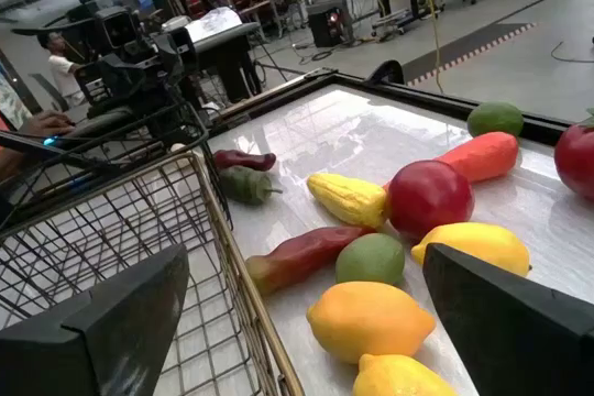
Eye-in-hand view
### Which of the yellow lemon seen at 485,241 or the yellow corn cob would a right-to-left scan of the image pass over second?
the yellow corn cob

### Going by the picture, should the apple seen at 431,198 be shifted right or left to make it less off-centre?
left

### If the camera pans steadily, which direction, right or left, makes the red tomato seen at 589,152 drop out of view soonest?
left

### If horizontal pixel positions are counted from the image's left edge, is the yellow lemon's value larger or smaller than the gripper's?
larger

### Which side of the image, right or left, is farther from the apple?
left

